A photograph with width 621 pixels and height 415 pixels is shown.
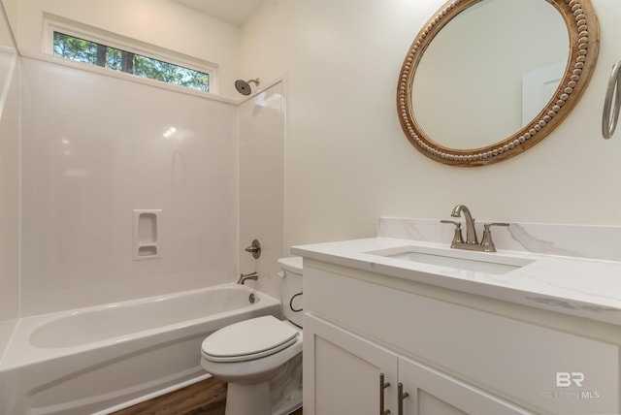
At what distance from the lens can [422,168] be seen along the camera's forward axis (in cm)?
128

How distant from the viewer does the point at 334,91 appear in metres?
1.70

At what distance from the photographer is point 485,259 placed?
0.98 m

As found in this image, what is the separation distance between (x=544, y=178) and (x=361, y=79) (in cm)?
98

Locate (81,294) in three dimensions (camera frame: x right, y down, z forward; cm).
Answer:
(-159, 61, 199)

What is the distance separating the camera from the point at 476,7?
1110 millimetres

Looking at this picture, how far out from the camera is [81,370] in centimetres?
142

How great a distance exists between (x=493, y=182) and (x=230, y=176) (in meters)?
2.14

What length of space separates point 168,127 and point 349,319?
2162 mm

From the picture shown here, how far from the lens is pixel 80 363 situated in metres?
1.41

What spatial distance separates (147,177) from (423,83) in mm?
2039

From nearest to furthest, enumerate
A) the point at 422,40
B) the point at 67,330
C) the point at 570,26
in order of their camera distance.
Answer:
the point at 570,26 → the point at 422,40 → the point at 67,330

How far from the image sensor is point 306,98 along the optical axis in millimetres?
1900

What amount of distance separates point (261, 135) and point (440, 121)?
4.90 ft

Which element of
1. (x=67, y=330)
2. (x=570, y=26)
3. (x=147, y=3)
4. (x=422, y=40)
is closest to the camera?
(x=570, y=26)

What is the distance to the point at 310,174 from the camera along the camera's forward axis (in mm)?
1882

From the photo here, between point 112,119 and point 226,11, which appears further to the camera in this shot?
point 226,11

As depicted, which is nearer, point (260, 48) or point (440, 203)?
point (440, 203)

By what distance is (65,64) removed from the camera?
1920 mm

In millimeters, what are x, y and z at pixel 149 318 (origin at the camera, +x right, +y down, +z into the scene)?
(-1213, 839, 2152)

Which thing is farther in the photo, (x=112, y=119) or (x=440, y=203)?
(x=112, y=119)

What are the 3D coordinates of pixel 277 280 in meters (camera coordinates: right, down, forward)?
(-0.25, 0.56, 2.16)

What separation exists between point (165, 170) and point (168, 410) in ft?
5.39
